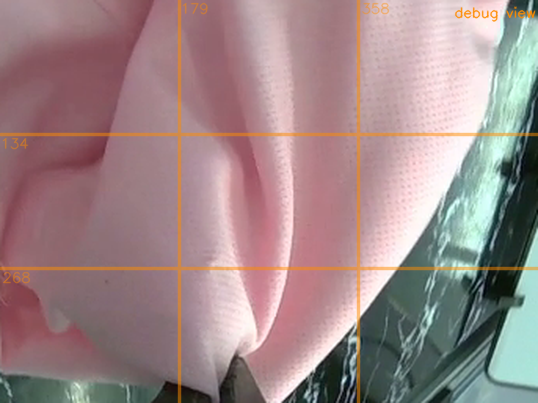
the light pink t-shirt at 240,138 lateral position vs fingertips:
Right 5mm
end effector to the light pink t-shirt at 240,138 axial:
32mm
